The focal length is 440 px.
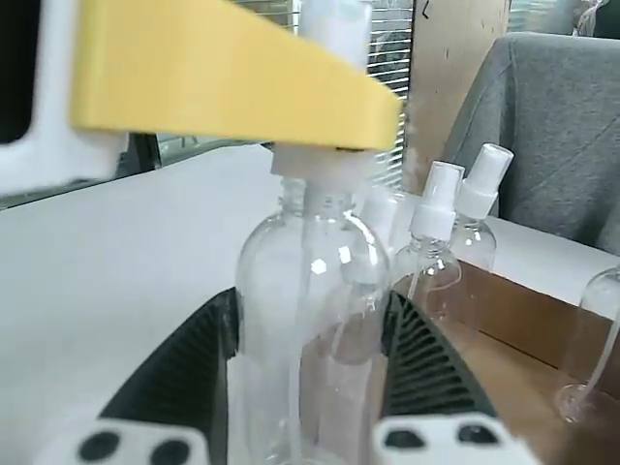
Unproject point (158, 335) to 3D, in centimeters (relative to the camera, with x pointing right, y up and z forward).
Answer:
(-11.6, -8.7, 35.1)

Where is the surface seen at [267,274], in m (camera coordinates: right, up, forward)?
(-0.010, -0.013, 0.115)

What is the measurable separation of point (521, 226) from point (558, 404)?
0.850ft

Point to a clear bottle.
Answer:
[308, 292]

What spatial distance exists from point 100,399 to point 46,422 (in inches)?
1.32

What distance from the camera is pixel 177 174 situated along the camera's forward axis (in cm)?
67.6

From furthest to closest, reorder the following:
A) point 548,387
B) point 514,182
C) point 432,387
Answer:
1. point 514,182
2. point 548,387
3. point 432,387

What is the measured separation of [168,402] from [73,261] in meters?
0.432

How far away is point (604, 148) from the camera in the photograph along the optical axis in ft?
1.335

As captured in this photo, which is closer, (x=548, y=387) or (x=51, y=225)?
(x=548, y=387)

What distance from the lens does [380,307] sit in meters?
0.120

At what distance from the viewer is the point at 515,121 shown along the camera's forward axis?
1.560 feet

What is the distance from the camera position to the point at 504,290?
30.9 cm

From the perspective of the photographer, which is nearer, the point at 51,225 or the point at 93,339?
the point at 93,339

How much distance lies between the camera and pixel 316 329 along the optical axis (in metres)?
0.116

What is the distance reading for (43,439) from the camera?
0.270 meters

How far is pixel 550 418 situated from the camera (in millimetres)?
263

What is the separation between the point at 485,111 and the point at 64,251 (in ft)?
1.589
